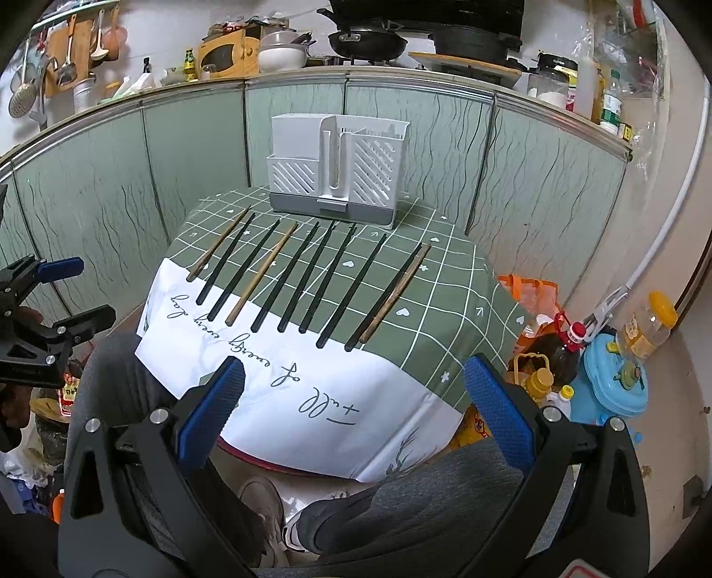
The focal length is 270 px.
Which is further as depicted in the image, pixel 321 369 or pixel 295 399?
pixel 321 369

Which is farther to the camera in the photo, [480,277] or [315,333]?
[480,277]

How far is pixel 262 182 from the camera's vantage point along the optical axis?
3.441ft

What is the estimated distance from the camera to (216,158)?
0.871 metres

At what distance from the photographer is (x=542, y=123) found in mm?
497

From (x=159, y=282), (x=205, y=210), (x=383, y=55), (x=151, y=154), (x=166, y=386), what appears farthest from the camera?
(x=383, y=55)

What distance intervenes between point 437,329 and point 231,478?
0.587m

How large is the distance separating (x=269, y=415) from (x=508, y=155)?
78.0cm

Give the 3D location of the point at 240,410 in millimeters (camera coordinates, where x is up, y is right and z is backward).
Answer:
(-115, -102, -216)

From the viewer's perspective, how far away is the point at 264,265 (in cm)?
36.3

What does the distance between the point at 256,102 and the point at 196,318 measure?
0.933 m

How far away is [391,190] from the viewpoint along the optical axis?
1.396 ft

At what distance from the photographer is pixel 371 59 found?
0.832 meters

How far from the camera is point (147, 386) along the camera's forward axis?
0.858 feet

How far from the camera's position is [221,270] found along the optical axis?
36.2 cm

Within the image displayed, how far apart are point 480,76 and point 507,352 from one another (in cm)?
98.0

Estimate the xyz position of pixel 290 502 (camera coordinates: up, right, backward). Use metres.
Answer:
(-0.494, -0.141, -0.461)

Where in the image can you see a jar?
(645, 329)
